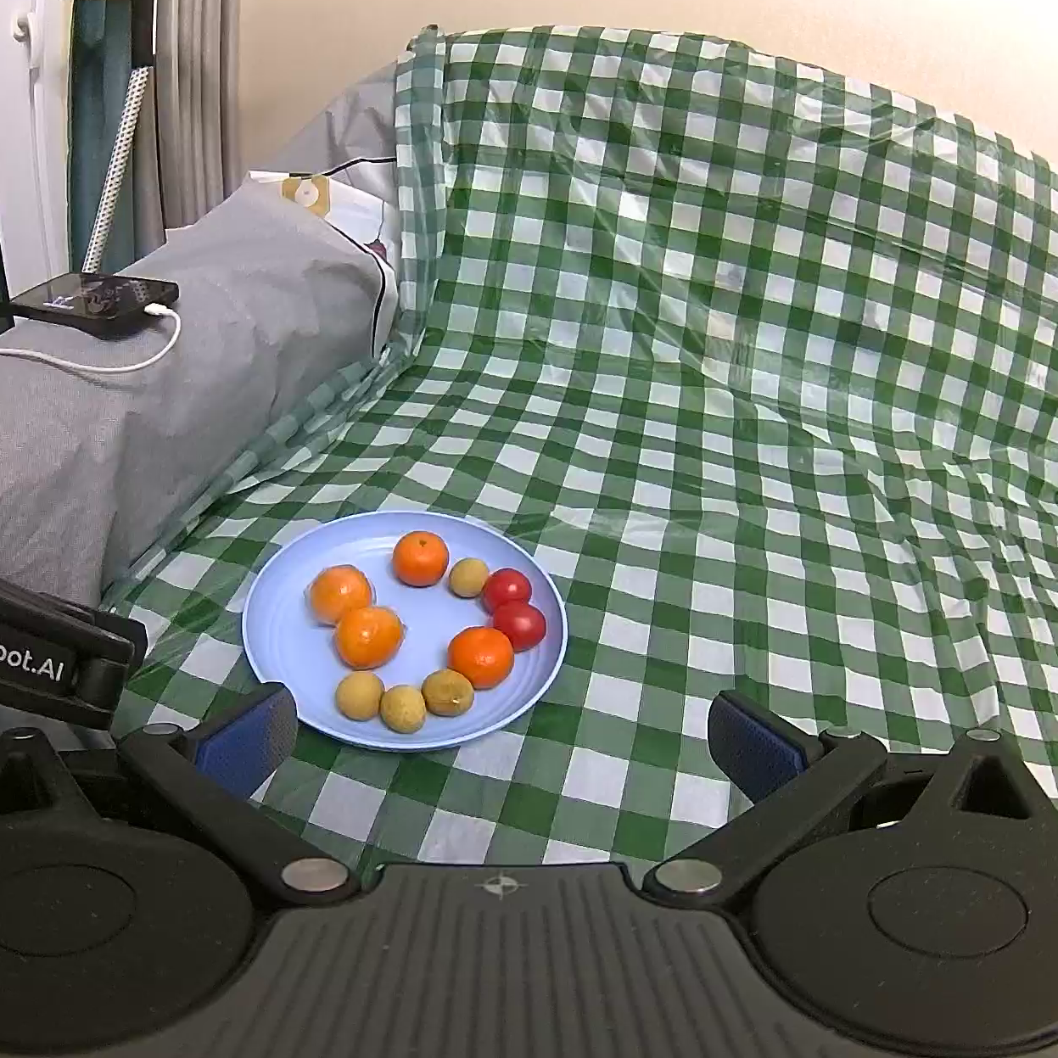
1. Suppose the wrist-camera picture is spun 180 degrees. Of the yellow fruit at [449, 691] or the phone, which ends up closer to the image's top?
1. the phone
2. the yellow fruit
2
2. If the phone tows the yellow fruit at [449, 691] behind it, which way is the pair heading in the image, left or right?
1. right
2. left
2
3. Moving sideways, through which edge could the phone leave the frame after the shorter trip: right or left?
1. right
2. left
2
